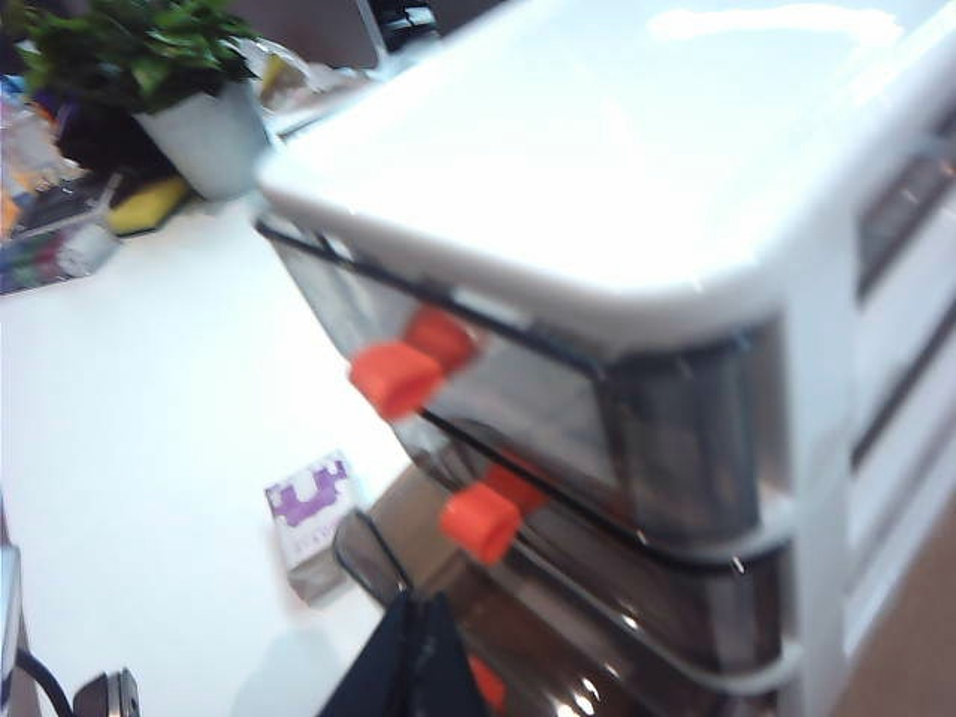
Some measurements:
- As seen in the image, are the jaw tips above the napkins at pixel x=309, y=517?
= nope
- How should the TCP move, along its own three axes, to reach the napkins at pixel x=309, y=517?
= 9.4 cm left, 19.3 cm down, 21.2 cm forward
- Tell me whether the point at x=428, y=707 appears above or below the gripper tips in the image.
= below
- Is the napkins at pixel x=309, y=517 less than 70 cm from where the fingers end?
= yep
